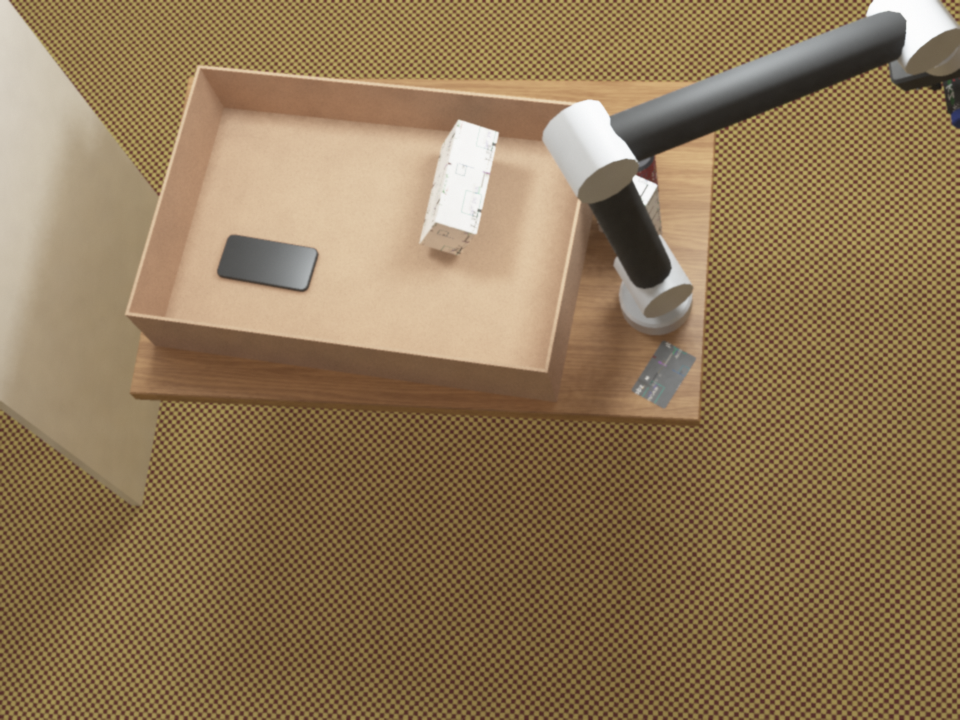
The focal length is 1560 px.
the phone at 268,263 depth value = 2.28 m
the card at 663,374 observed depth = 2.14 m
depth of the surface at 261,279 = 2.27 m
